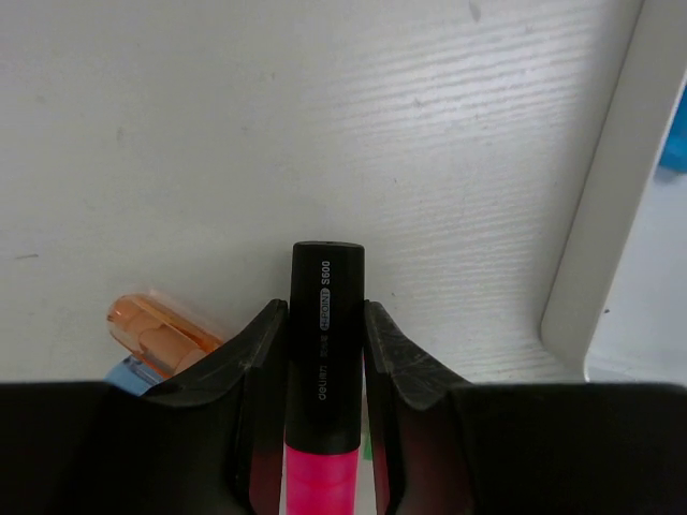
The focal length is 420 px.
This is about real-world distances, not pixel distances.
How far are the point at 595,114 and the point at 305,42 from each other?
0.11m

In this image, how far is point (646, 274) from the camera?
162mm

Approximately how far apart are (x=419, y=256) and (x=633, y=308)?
87mm

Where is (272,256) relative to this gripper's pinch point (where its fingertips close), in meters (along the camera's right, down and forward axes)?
(-0.024, -0.019, 0.021)

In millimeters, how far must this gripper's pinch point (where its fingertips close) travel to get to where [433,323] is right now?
48

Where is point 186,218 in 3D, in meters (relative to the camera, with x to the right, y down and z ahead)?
(-0.065, -0.018, 0.170)

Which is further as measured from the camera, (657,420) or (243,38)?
(243,38)

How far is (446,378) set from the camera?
0.263 ft

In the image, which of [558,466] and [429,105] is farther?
[429,105]

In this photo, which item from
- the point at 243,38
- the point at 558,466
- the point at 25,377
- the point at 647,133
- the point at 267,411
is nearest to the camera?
the point at 558,466

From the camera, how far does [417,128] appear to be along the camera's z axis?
0.525ft

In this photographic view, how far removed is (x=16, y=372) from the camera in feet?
0.61

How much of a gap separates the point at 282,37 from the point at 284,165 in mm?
48

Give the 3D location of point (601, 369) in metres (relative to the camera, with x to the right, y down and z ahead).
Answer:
(0.104, 0.043, 0.169)

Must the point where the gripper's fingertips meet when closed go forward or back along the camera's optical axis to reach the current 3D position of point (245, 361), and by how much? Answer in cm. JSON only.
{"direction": "back", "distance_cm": 5.9}

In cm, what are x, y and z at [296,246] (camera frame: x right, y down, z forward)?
(-1.7, -0.6, 14.6)

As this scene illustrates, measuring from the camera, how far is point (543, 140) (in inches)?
6.23

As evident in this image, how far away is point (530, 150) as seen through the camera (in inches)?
6.26

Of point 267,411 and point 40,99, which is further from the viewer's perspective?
point 40,99

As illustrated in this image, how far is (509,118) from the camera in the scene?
0.517 ft

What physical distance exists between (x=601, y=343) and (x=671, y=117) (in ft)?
0.29

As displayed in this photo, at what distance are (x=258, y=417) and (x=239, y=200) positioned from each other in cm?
10.5

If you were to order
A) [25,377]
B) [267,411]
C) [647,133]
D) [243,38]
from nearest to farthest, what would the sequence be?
1. [267,411]
2. [647,133]
3. [243,38]
4. [25,377]

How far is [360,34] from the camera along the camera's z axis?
0.16 m

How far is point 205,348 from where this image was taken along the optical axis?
0.552 feet

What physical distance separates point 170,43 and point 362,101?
0.08 m

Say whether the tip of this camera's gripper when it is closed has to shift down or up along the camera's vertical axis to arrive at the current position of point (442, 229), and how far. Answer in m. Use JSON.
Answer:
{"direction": "up", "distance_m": 0.030}
